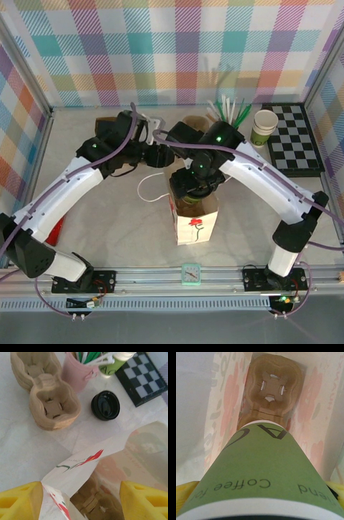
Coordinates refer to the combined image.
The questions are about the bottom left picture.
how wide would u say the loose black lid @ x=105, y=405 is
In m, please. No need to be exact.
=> About 0.09 m.
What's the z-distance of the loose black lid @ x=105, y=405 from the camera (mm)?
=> It's about 429 mm away.
